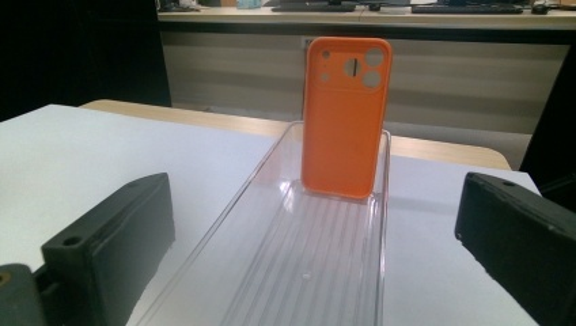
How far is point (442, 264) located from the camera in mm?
236

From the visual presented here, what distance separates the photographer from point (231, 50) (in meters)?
1.52

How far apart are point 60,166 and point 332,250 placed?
363 millimetres

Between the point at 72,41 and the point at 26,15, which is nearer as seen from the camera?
the point at 26,15

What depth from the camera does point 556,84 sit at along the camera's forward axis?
93.9 cm

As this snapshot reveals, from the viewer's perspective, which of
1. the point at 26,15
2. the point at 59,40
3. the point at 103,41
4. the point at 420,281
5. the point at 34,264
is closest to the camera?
the point at 420,281

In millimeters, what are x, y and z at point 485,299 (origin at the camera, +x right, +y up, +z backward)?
(142, -98, -210)

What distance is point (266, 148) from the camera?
15.95 inches

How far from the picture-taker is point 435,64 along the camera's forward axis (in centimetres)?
131.7

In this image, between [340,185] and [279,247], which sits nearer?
[279,247]

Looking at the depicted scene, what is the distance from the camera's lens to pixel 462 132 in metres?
1.46

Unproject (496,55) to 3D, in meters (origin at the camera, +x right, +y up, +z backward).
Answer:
(0.879, 0.453, -1.233)

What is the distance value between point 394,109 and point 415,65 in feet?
0.73

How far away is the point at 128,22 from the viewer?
1.20 meters

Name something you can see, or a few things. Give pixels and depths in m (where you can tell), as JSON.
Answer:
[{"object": "orange case", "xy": [347, 114], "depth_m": 0.283}, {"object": "tray wall", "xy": [381, 222]}]

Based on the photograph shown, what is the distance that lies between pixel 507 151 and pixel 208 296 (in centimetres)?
181.7

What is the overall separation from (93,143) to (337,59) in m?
0.37

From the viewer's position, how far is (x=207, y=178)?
348 mm
